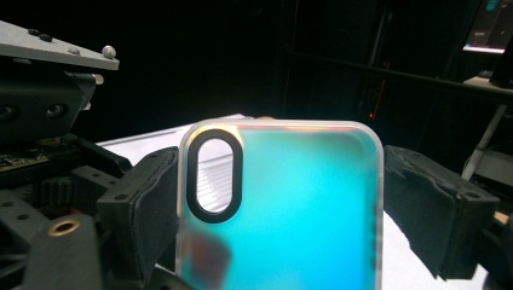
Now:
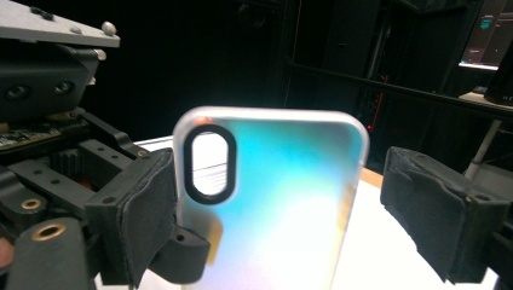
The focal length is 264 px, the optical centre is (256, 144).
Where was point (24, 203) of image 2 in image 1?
out of view
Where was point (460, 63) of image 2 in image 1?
[464, 47]
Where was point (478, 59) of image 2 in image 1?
[483, 42]
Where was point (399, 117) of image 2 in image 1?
[402, 104]
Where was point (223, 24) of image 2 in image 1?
[219, 13]
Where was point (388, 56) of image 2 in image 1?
[390, 41]
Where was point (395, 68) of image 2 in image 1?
[397, 54]
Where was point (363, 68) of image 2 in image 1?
[364, 55]
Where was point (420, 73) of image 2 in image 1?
[423, 58]
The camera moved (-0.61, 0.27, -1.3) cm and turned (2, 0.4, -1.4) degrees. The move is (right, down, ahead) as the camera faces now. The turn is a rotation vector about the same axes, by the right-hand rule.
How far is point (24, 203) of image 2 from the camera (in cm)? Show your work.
In image 1: out of view, so can't triangulate
Depth: about 10.8 cm
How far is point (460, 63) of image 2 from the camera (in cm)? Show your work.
In image 1: (464, 47)
Lens distortion: small
Corrected for the turn = (464, 47) rotated by (-2, -0.4, 1.4) degrees = (461, 63)
Shift in x = 461 - 460 = 1 px, too small to triangulate
Depth: about 130.9 cm
